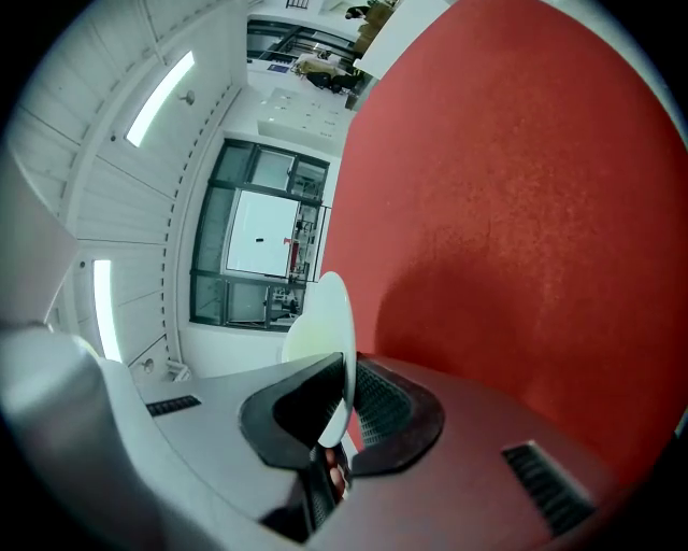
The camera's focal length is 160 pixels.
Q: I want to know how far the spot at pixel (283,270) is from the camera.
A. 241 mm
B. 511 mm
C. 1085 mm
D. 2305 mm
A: D
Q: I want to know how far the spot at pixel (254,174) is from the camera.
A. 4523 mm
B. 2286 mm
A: B
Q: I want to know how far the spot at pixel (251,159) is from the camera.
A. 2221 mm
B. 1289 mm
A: A
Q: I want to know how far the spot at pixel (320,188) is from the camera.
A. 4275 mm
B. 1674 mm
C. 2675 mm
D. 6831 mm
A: C
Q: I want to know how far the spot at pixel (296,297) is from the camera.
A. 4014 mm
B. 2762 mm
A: B
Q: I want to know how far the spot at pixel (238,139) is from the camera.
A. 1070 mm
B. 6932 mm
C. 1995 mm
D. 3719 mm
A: C
